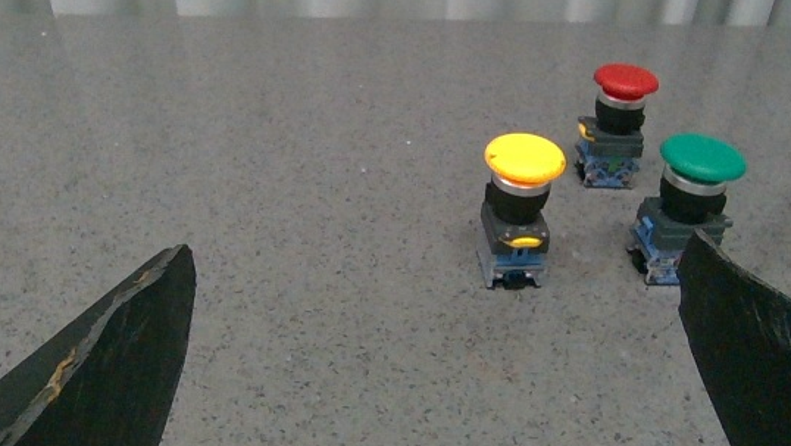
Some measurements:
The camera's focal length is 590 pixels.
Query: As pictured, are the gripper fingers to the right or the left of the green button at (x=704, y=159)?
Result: left
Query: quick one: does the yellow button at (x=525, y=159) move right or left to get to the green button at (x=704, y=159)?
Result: right
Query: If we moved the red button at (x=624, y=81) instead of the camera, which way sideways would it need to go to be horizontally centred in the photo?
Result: left
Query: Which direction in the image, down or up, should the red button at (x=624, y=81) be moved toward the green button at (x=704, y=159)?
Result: down
